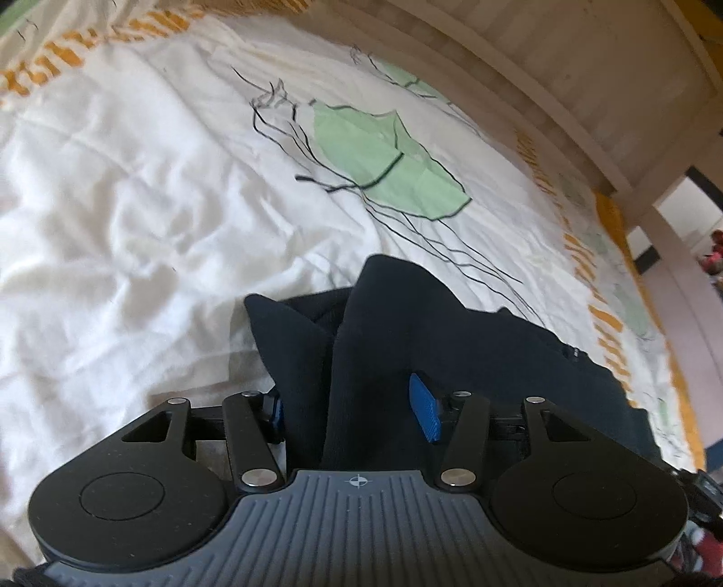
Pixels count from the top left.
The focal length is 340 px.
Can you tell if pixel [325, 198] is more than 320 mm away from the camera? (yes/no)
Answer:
No
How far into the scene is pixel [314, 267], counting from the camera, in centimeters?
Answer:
Approximately 20.2 cm.
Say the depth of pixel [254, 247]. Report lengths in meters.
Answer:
That's 0.185 m.
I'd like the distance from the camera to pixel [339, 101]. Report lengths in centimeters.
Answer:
The depth is 39.9 cm.
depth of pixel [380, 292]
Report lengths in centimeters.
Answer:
The depth is 16.8 cm.
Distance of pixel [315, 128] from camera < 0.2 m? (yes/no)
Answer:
No
